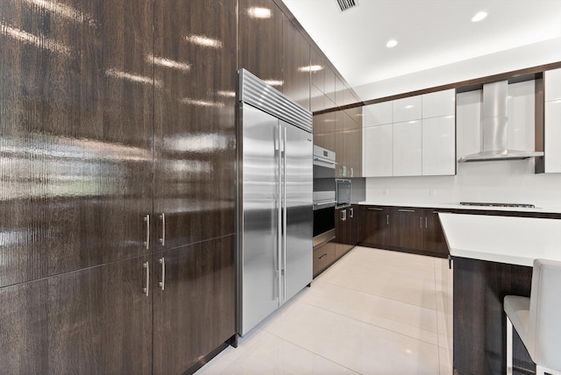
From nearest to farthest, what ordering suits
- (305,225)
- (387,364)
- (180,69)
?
(180,69) → (387,364) → (305,225)

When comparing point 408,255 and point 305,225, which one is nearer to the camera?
point 305,225

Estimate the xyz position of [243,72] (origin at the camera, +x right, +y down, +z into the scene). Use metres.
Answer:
(-0.28, -0.87, 1.83)

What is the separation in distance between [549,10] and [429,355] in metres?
4.32

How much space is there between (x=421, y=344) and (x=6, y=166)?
2.59 m

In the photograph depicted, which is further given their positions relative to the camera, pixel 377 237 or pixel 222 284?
pixel 377 237

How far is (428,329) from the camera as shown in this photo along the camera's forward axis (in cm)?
205

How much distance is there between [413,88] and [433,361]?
4.66 meters

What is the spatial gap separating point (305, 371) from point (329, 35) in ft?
12.9

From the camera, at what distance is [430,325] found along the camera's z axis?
83.4 inches

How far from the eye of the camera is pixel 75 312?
996 millimetres

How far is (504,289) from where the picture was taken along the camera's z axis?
4.52 feet

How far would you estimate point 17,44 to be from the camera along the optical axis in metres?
0.84

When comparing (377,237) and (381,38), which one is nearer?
(381,38)

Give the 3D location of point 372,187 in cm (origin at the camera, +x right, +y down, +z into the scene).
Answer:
(198, -1, 520)

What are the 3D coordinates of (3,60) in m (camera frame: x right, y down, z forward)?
(-0.92, -0.42, 0.81)

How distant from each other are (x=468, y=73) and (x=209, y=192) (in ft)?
16.6

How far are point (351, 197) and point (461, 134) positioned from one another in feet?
7.34

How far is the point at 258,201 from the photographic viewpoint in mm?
1955

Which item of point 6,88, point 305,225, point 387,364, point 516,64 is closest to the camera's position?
point 6,88

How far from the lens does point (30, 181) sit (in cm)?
87

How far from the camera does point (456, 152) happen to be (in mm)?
4223

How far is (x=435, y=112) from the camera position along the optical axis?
4.28m
